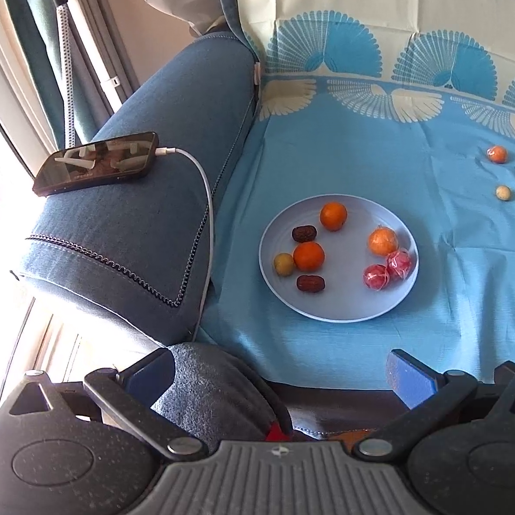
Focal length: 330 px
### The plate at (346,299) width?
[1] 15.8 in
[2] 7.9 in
2

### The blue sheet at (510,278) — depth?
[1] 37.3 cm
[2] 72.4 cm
1

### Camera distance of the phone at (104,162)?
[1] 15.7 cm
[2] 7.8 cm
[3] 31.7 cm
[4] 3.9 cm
3

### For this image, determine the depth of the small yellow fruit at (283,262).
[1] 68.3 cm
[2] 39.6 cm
2

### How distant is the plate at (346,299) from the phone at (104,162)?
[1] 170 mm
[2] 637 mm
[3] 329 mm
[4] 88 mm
3

